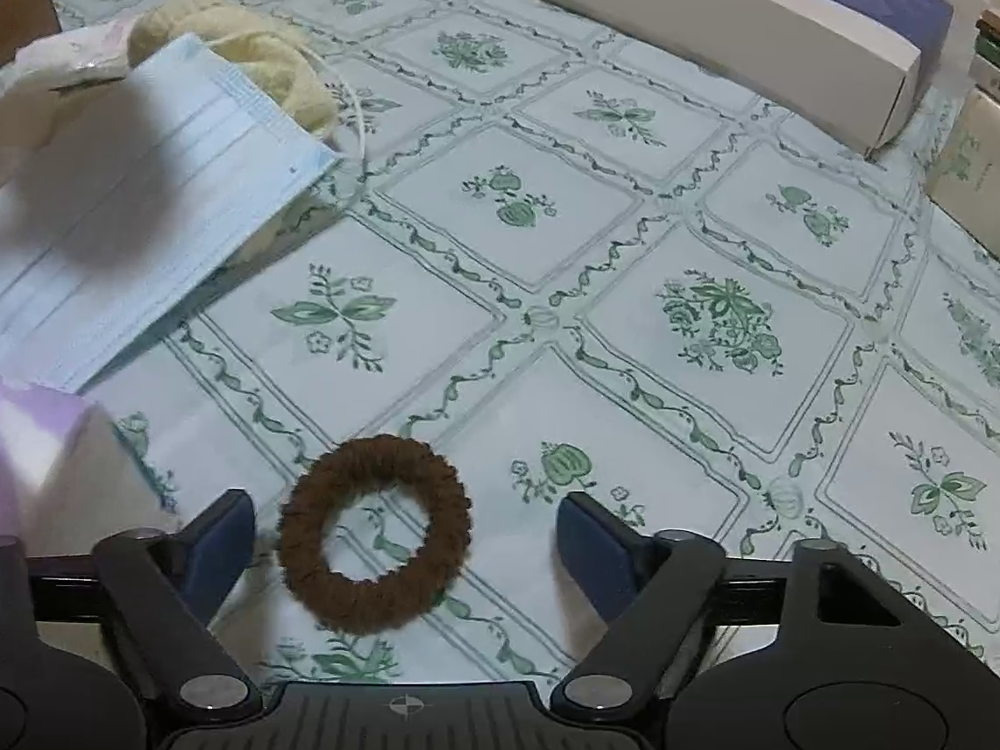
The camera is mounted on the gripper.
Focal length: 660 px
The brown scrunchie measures 47 mm across.
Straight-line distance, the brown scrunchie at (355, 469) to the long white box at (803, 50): 306 mm.
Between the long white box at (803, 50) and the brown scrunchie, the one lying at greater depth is the long white box.
